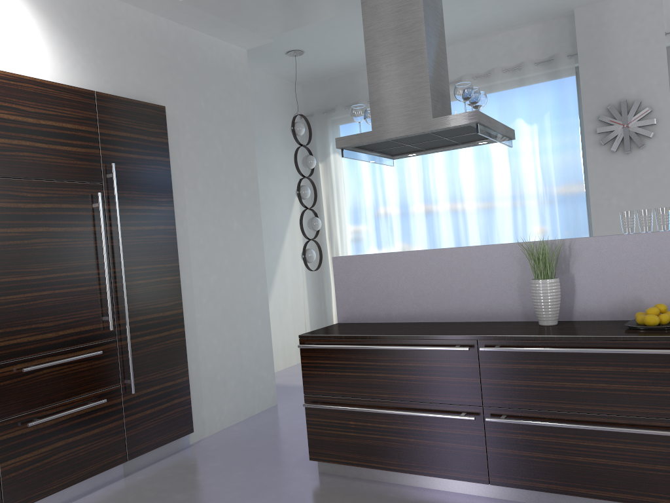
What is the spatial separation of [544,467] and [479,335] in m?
0.69

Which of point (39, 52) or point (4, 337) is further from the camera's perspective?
point (39, 52)

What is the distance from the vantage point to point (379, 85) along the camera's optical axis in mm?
3741

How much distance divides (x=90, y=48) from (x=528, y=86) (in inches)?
167

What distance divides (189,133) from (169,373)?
1.83m

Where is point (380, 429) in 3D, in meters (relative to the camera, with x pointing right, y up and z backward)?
(0.26, -1.00, -3.26)

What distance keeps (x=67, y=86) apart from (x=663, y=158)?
5.04 m

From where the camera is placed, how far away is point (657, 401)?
255 centimetres

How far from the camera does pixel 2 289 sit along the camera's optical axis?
3.14 m

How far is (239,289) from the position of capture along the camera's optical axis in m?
4.91

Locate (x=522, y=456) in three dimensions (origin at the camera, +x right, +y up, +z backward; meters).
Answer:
(0.92, -1.01, -2.86)

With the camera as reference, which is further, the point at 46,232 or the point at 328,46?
the point at 328,46

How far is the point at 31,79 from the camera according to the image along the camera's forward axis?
133 inches

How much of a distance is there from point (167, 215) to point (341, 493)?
2.25m

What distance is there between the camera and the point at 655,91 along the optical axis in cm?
539

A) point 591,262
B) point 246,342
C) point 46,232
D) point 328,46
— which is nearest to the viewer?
point 591,262

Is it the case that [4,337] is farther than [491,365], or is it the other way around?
[4,337]

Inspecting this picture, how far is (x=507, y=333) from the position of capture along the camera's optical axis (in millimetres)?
2928

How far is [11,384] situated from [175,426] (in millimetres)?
1259

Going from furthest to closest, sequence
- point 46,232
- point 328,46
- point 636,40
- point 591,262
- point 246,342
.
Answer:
point 328,46 → point 636,40 → point 246,342 → point 46,232 → point 591,262

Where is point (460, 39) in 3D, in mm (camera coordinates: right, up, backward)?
(1364, 2304, -6315)

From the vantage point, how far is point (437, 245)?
6659 mm

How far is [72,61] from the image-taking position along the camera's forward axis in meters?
3.68
